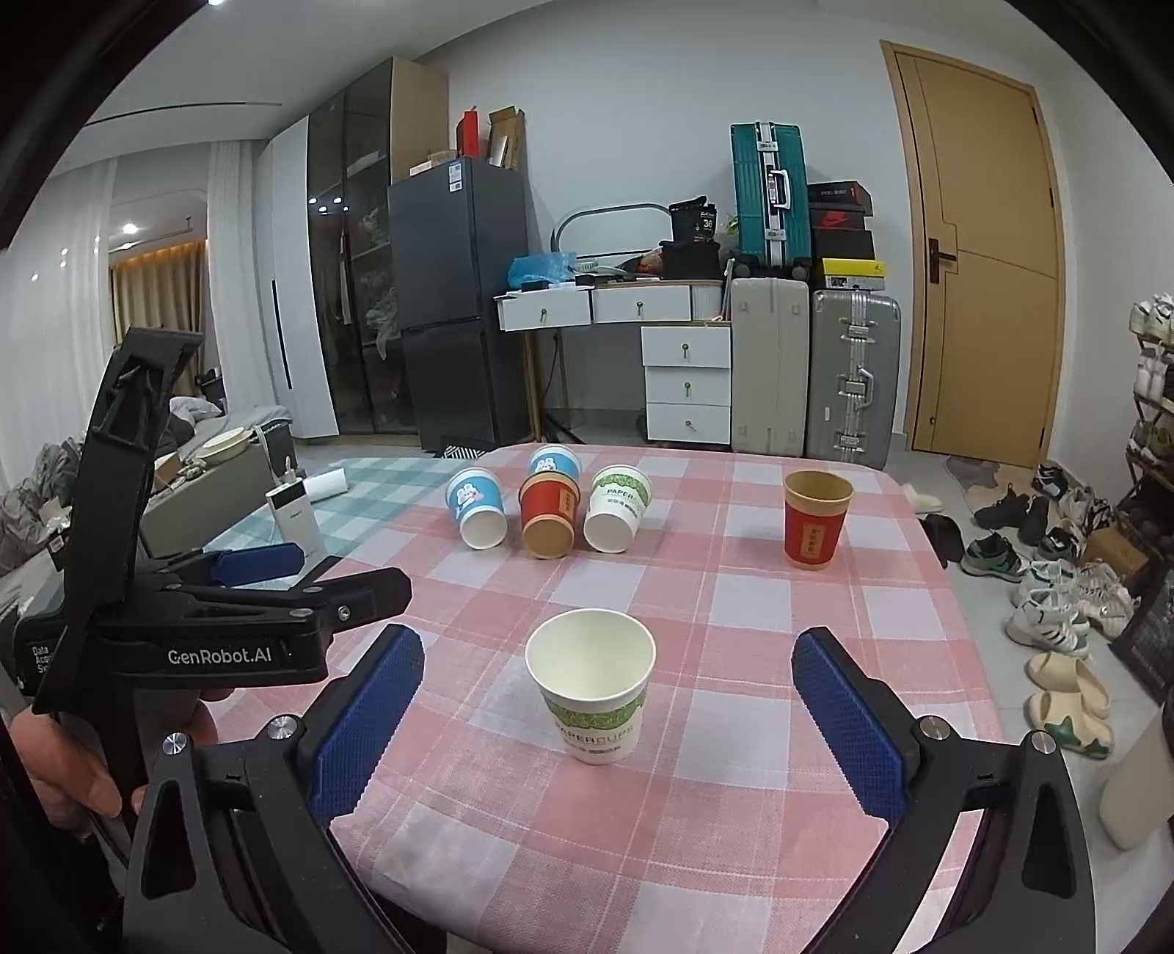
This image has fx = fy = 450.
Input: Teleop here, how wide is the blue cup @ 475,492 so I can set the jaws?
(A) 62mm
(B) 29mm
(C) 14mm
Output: A
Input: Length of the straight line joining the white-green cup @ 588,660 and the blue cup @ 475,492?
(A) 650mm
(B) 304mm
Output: B
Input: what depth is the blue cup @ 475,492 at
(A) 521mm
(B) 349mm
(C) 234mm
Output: A
